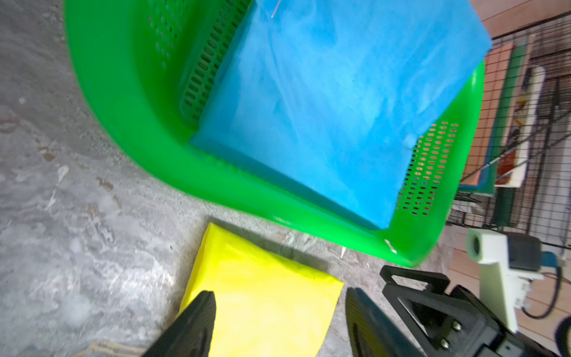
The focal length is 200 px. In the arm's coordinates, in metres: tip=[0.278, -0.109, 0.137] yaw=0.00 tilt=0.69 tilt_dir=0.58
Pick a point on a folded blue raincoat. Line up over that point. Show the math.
Folded blue raincoat: at (324, 101)
Where the gripper would land: (214, 228)
Gap right in the picture ≈ 0.071 m
Gap up in the picture ≈ 0.101 m
Picture right, in the arm's axes = (cos(yaw), sin(yaw)) = (cos(0.00), sin(0.00)) = (1.000, 0.000)
Picture up, in the arm's axes = (-sin(yaw), cos(yaw)) = (0.000, 1.000)
Move = gap right · picture right + gap up · picture up = 0.071 · (1.000, 0.000) + 0.101 · (0.000, 1.000) = (0.071, 0.101) m
Target = tip + move = (0.278, -0.109) + (0.071, 0.101) = (0.349, -0.008) m
Length of the move = √(0.071² + 0.101²) = 0.123 m
Already lined up (within 0.02 m)? 0.123 ≥ 0.02, so no
